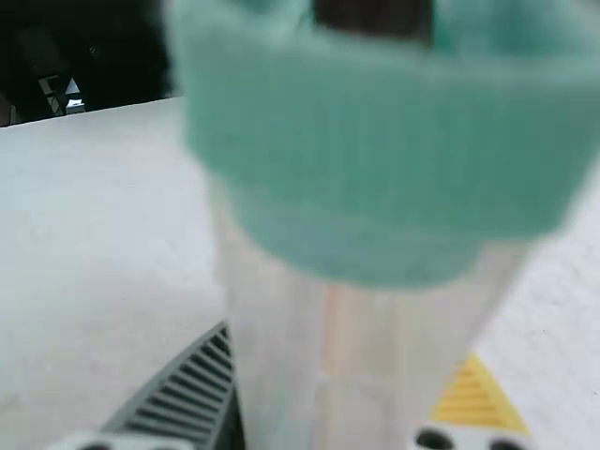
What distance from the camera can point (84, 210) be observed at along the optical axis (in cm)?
32.4

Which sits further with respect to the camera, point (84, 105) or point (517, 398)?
point (84, 105)

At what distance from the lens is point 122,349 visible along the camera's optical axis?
243mm

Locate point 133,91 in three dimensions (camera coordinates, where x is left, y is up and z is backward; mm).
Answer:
(227, 182, -583)

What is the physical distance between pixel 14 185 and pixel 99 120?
0.103 m

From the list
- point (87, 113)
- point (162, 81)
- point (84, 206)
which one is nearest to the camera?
point (84, 206)

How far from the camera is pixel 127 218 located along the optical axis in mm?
317

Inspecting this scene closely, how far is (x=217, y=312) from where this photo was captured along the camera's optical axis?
0.850 ft

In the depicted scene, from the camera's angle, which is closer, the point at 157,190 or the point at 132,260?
the point at 132,260

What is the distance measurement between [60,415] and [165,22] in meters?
0.450

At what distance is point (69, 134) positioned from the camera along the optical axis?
39.6 cm

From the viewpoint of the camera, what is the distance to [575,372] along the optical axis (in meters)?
0.231

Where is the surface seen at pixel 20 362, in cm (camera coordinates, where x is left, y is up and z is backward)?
(15.7, -7.8, -23.8)

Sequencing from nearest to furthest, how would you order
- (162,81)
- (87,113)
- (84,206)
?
(84,206), (87,113), (162,81)

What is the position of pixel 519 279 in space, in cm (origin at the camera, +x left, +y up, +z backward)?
(-14.2, -3.6, -27.5)

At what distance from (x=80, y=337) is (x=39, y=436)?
55 mm

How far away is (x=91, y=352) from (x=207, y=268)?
0.083 metres

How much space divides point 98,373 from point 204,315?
0.209 feet

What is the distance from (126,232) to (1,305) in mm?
87

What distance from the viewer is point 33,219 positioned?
318mm

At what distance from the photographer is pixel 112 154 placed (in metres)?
0.374

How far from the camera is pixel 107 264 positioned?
0.287m

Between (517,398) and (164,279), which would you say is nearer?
(517,398)
